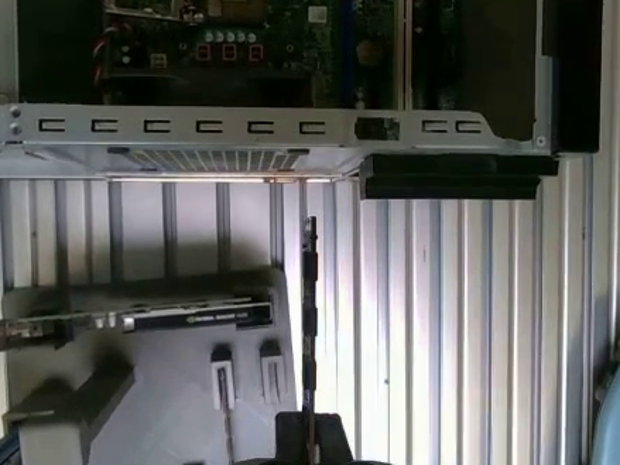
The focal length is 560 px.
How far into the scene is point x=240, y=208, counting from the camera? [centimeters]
40.3 centimeters.

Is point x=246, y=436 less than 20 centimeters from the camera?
No.

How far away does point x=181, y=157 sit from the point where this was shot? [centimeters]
27.3 centimeters.

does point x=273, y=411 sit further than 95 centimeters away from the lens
No.

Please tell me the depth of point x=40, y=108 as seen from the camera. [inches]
9.0 inches.

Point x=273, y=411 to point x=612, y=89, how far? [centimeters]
35.2 centimeters.

